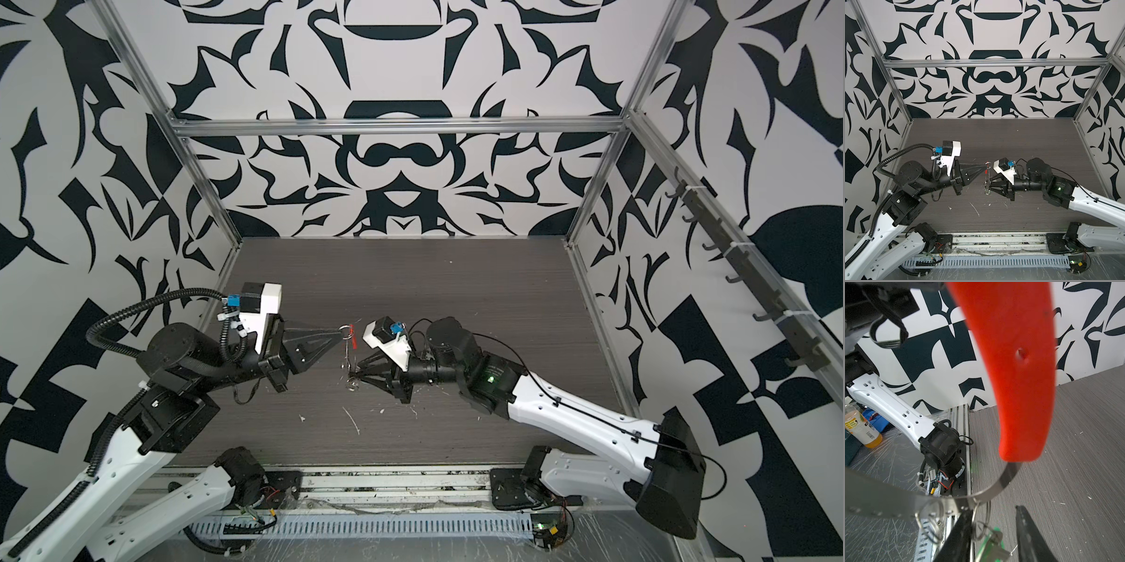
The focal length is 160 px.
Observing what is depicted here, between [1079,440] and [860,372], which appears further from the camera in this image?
[1079,440]

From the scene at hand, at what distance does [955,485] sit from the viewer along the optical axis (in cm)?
42.3

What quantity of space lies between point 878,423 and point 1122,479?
2.868 feet

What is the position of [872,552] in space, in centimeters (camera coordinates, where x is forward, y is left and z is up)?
(37.0, 25.3, -27.7)

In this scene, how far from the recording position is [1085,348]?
0.611 meters

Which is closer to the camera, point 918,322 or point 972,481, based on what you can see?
point 972,481

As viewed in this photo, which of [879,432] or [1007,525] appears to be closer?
[1007,525]

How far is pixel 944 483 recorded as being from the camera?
42.2cm

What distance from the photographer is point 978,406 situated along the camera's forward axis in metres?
0.722

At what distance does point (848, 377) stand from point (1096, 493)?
1.897 ft

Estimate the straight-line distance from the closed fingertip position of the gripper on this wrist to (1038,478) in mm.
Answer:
323

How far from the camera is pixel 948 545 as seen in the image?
0.069 meters

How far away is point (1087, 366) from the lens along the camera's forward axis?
65.8cm

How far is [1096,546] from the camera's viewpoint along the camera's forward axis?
0.263 m

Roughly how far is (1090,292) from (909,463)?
0.804 metres

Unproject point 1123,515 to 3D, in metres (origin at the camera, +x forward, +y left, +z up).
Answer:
(0.280, -0.265, -0.168)

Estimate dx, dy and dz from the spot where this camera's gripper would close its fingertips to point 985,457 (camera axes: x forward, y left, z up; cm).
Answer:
(37.8, 0.2, -5.0)

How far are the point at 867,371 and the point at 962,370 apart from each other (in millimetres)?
313

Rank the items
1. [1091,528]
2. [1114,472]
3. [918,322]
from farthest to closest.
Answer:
[918,322], [1114,472], [1091,528]

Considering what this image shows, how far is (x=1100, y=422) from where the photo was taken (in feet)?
1.441

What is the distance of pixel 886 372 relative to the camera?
60.5 centimetres

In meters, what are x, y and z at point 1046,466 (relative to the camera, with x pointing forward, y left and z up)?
(0.395, -0.159, -0.108)

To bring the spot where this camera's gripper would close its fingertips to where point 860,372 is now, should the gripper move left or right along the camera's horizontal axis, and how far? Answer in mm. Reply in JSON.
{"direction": "left", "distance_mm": 279}

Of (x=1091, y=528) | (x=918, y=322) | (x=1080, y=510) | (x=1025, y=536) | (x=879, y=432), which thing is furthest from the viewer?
(x=879, y=432)

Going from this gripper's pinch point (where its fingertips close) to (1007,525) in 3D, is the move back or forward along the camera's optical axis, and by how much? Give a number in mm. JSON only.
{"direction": "forward", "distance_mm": 236}

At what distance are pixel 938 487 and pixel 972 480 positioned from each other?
8.8 cm

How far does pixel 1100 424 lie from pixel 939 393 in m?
0.588
